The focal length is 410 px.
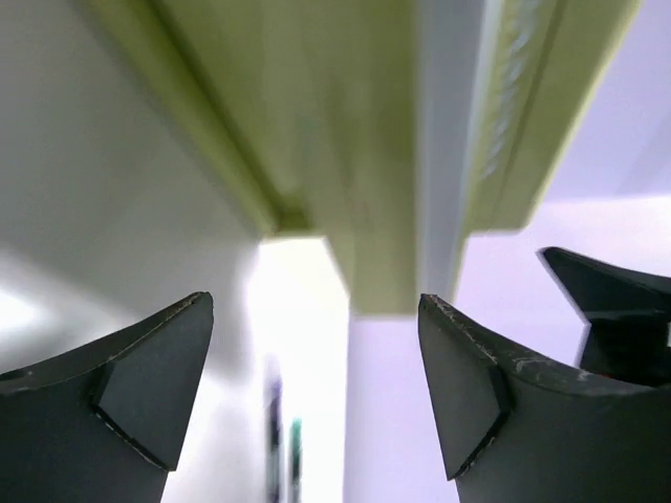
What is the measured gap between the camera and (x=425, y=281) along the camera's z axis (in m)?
0.177

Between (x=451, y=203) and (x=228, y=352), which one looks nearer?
(x=451, y=203)

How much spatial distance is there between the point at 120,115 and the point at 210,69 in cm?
5.2

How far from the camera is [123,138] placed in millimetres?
178

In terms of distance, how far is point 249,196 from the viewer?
0.912 feet

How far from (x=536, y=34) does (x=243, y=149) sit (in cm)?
16.9

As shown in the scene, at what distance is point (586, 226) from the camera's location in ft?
2.561

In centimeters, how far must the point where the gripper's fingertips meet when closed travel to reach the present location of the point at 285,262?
24.6

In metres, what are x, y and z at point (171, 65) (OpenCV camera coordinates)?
(-0.071, -0.087, 0.187)

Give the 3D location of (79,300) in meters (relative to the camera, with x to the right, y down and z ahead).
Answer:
(-0.092, 0.017, 0.151)

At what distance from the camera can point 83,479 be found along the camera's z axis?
7.5cm

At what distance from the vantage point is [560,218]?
796mm

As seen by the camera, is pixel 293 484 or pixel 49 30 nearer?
pixel 49 30

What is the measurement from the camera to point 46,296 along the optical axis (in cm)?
13.8

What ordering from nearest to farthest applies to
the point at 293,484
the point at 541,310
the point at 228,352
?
the point at 228,352 < the point at 293,484 < the point at 541,310

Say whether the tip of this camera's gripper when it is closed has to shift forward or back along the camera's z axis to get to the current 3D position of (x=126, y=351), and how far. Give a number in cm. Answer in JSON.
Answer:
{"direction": "back", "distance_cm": 6.0}

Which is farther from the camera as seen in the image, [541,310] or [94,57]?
[541,310]

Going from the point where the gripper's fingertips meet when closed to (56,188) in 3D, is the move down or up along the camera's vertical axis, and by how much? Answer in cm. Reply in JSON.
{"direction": "up", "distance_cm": 4.0}

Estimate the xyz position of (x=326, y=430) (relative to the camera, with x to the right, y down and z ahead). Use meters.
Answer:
(-0.001, 0.229, 0.537)

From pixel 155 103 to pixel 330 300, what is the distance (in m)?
0.418

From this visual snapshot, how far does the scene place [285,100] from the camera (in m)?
0.207

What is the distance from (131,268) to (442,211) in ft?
0.442

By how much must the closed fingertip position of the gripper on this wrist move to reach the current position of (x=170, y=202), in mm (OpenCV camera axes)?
(-76, -44, 62)

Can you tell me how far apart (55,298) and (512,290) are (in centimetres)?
75.6

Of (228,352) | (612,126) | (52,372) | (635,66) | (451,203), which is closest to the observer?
(52,372)

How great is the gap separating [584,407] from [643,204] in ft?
3.061

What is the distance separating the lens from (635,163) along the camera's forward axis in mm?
675
